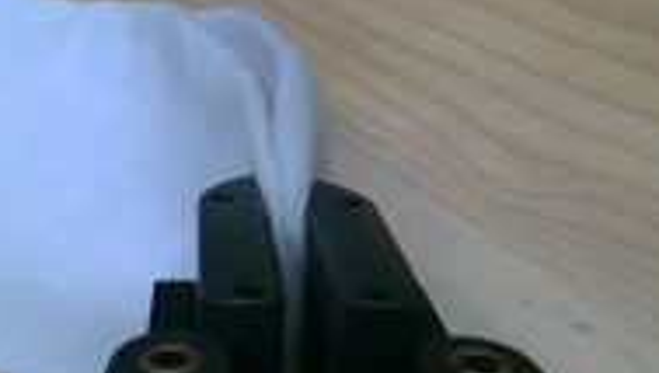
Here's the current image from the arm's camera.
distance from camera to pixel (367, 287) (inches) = 3.1
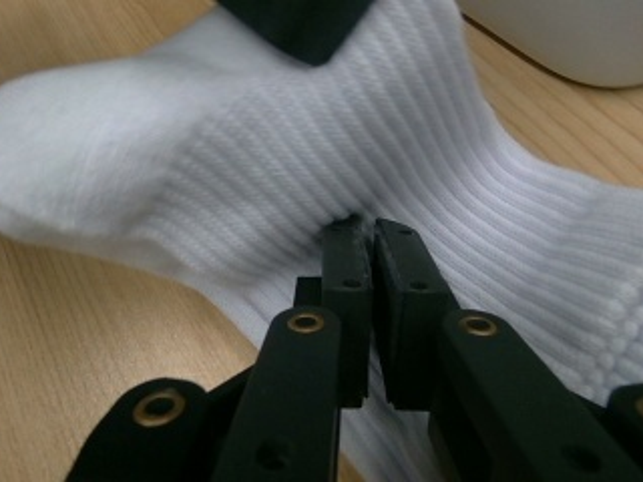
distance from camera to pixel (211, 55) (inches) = 3.2
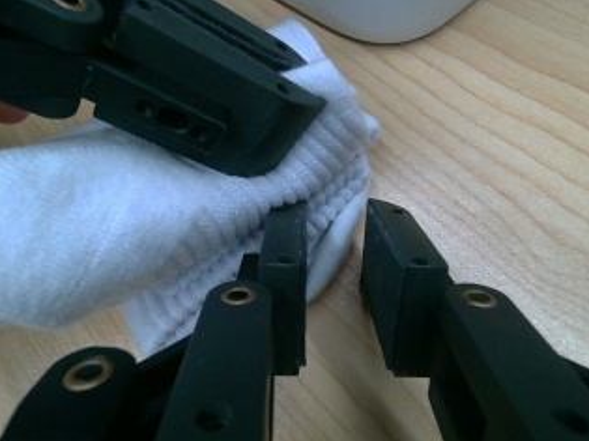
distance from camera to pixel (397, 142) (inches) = 5.1
